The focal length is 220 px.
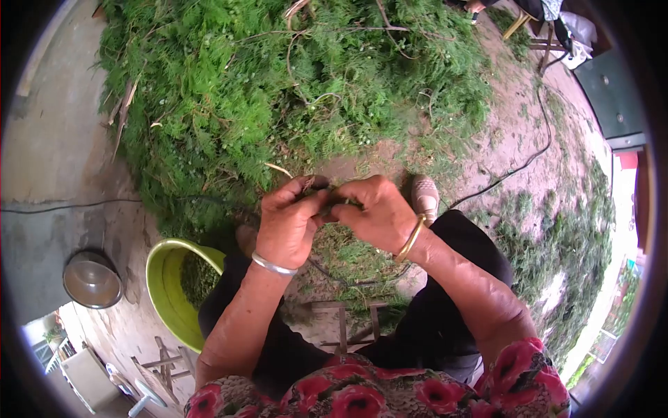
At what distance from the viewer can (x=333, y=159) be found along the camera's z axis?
0.683 meters

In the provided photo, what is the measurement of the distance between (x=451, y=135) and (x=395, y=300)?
609mm

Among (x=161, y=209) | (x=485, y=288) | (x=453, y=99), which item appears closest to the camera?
(x=485, y=288)

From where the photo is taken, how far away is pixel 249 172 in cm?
57.6

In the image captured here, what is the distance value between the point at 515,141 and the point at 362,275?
0.848m

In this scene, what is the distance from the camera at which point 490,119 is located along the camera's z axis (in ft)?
2.061

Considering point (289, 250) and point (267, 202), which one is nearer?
point (289, 250)

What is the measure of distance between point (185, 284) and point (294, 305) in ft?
1.553

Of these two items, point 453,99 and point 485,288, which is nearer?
point 485,288

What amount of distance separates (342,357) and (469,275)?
0.278 metres

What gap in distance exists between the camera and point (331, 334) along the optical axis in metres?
0.699

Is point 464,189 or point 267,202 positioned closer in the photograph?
point 267,202

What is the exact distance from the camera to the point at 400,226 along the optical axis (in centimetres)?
20.1

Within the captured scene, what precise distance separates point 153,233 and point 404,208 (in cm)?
102.7

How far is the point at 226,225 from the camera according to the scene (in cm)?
72.3

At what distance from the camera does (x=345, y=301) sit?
2.232 feet

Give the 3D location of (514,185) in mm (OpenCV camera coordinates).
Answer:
(774, -63, 617)

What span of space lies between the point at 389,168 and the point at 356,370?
1.920 feet

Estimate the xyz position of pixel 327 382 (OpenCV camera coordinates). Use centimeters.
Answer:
(0.3, 22.7, 19.6)

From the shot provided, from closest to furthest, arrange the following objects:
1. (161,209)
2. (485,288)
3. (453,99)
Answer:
(485,288) < (453,99) < (161,209)

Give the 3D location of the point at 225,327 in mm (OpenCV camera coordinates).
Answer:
(-123, 157, 211)

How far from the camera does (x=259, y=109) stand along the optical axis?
56.7 cm

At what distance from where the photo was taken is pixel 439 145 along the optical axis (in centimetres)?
64.6
